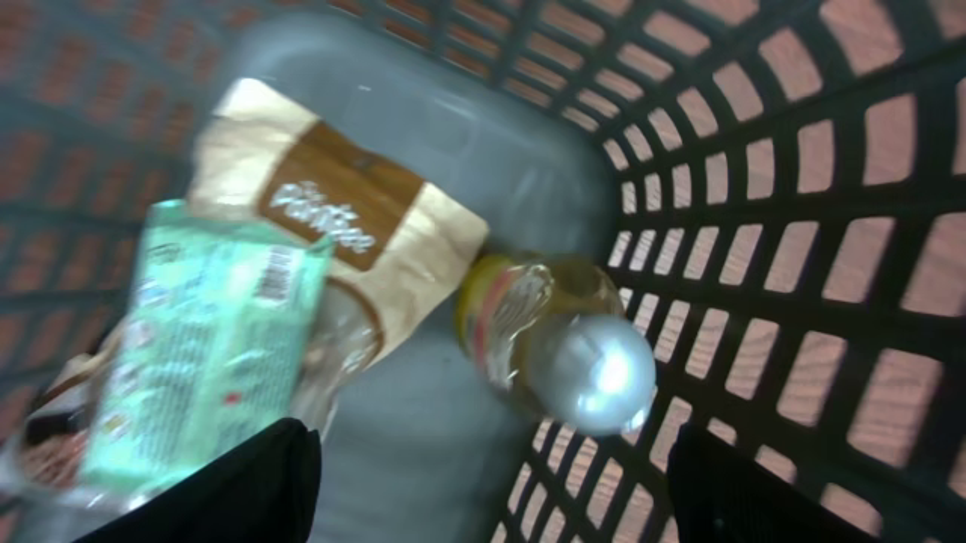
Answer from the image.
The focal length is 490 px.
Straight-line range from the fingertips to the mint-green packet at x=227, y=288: 7.1in.
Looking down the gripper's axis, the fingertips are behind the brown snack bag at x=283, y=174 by 7.2in.
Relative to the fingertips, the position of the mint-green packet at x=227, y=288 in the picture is higher.
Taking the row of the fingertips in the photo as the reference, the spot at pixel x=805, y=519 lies below it.
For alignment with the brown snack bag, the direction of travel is left.
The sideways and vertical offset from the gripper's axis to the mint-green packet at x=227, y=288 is 4.7in left and 1.4in down.
